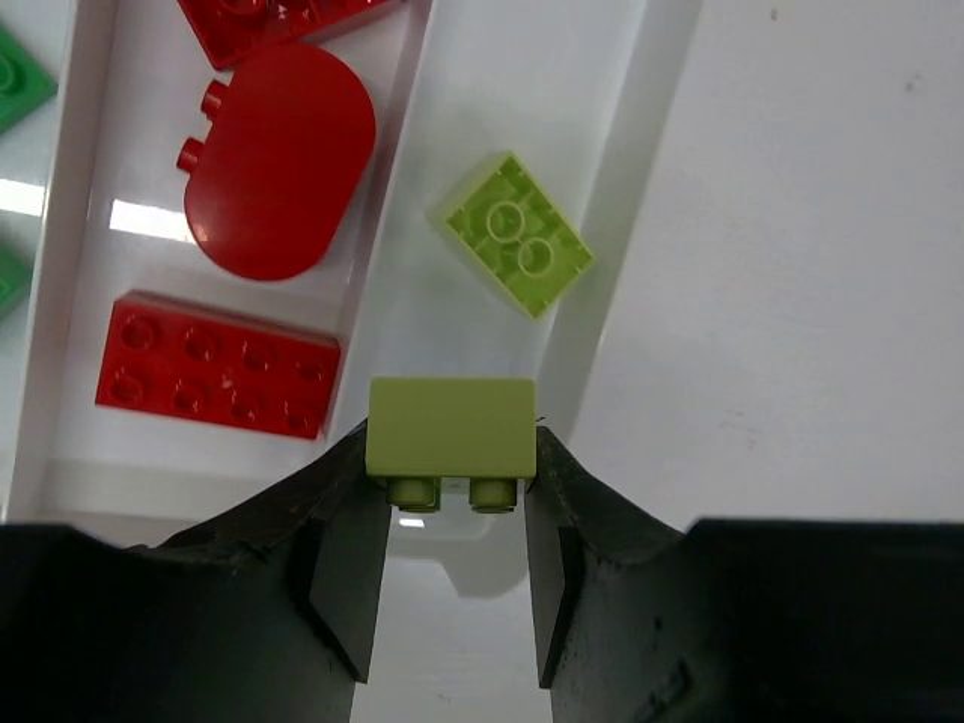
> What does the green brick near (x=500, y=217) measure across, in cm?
approx. 3.1 centimetres
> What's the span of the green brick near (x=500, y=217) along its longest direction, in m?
approx. 0.049 metres
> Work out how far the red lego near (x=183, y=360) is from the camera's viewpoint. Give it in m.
approx. 0.169 metres
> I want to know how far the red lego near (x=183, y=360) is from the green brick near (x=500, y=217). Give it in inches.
approx. 4.1 inches
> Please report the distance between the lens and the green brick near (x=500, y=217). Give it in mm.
approx. 189 millimetres
